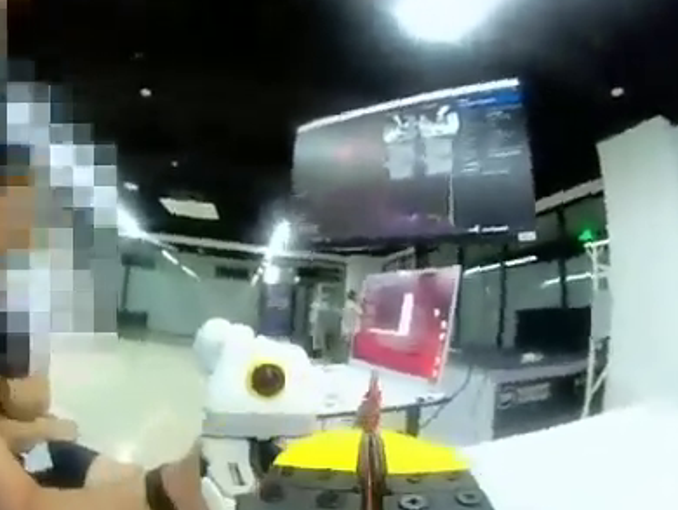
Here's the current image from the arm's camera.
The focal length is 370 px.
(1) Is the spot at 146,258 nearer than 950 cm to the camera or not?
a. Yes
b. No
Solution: a
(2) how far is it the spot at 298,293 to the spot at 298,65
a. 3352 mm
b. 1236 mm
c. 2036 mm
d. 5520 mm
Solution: a
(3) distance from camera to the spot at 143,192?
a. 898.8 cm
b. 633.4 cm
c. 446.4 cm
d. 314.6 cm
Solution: c
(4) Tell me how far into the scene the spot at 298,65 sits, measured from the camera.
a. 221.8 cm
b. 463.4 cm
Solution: a
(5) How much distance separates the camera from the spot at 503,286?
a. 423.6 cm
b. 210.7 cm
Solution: a
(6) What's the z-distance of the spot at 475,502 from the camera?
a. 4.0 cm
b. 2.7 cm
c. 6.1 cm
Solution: c
